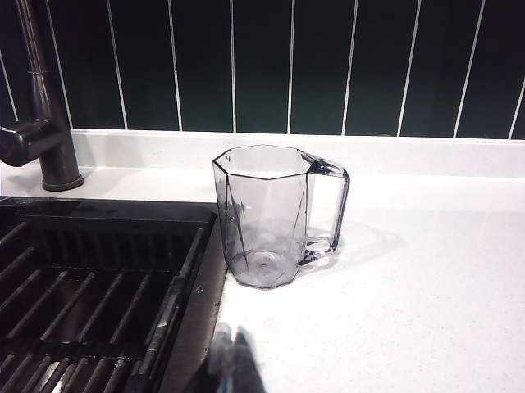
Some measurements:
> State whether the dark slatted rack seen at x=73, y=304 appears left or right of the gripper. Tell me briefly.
Left, no doubt.
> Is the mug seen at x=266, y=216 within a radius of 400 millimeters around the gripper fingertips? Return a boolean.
true
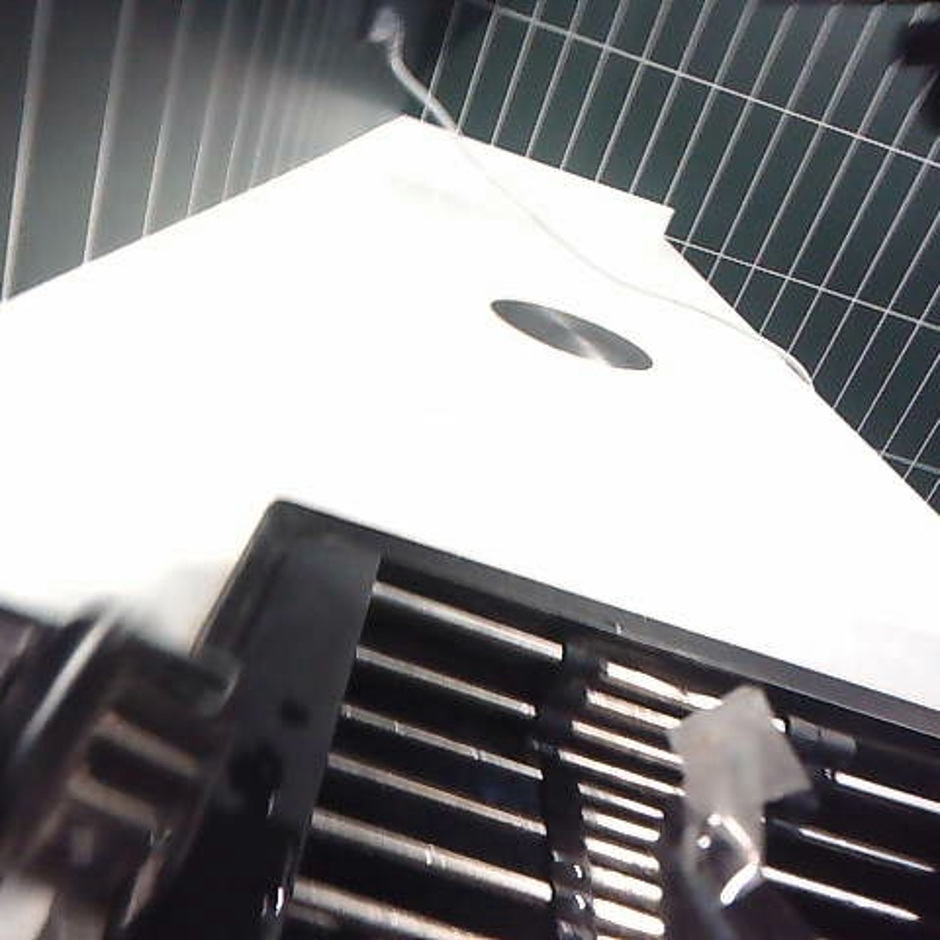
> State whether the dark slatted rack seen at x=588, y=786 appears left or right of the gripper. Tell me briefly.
Right, no doubt.
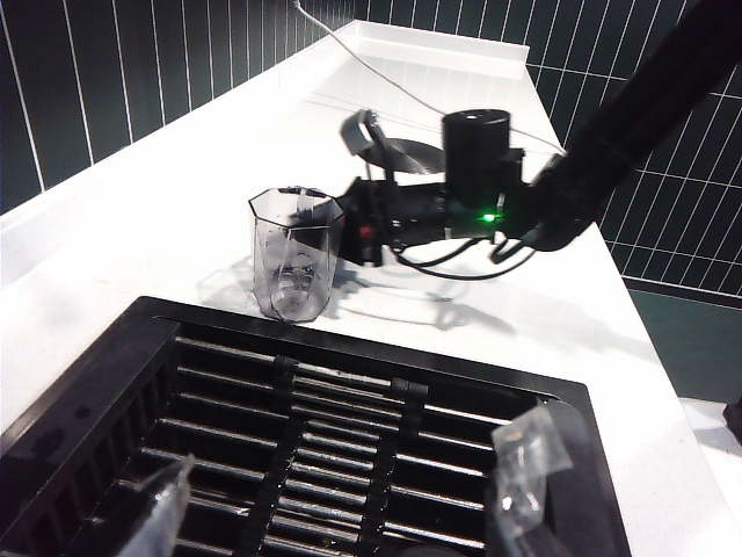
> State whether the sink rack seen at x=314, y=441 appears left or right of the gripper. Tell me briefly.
Left, no doubt.
